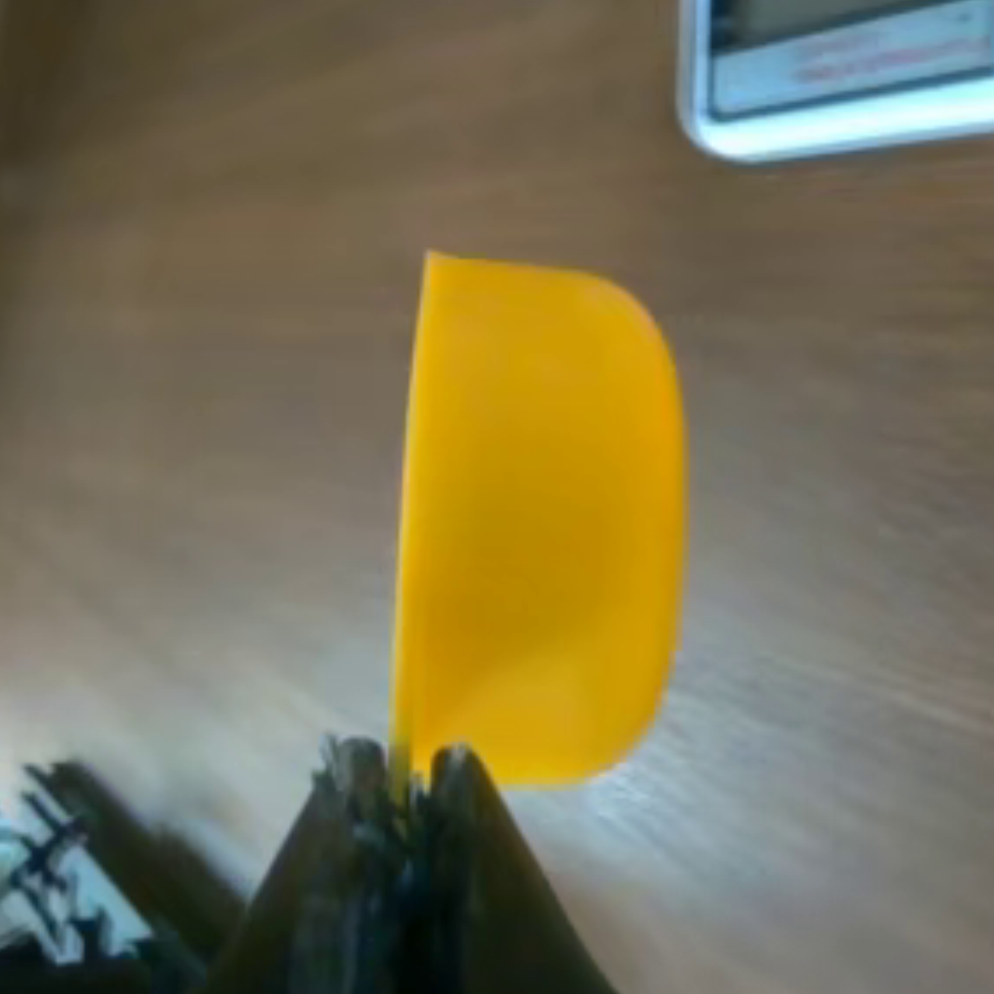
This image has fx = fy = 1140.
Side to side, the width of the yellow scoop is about 0.03 metres.
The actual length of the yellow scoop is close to 0.05 metres.
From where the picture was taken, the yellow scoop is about 0.11 metres away.
